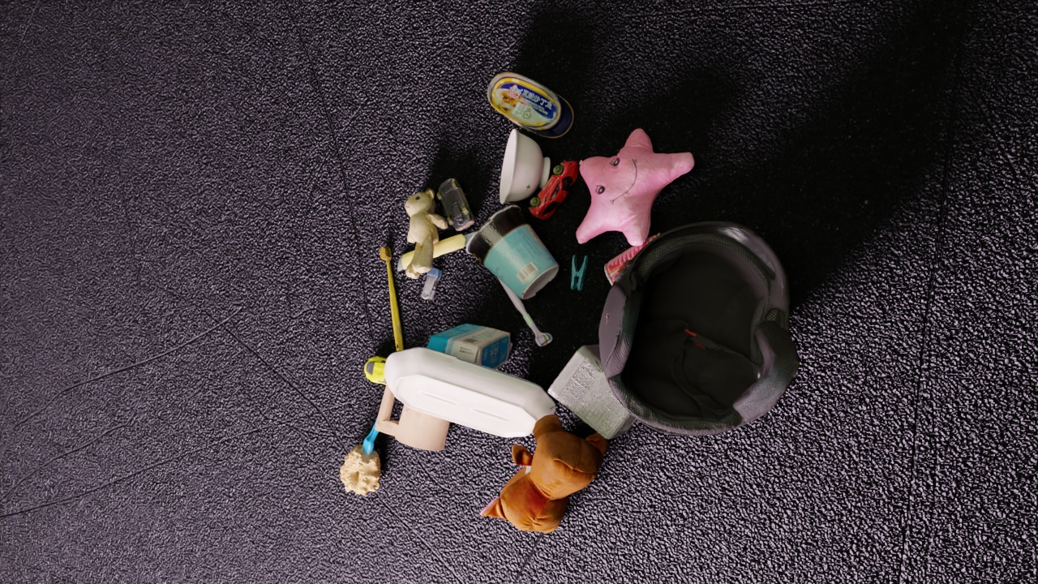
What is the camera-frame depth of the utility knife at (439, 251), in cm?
127.4
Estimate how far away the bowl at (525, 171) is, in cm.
117.5
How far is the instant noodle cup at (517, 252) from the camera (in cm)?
116.5
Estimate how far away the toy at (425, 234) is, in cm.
126.3
